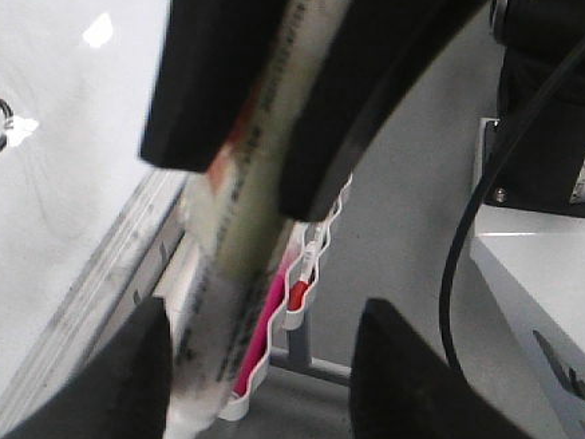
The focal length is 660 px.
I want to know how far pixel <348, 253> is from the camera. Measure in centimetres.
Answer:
~132.6cm
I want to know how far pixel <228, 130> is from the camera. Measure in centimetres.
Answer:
~9.6cm
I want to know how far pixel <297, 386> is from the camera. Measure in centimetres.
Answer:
~118.5cm
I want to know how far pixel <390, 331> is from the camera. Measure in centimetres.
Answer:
~10.1cm
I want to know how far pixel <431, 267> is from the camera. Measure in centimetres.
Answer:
~135.9cm
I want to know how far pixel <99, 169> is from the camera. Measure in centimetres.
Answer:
~29.9cm
